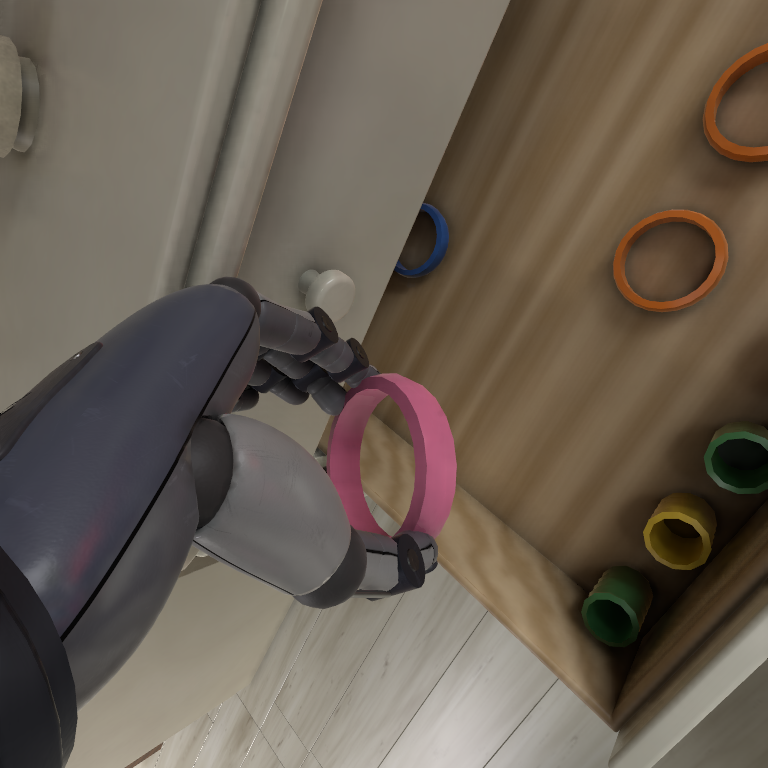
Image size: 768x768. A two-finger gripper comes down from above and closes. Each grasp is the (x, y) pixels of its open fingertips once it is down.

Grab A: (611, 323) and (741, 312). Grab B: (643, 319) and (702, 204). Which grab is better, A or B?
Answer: B

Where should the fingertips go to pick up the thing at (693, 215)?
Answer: [[619, 304], [726, 216]]

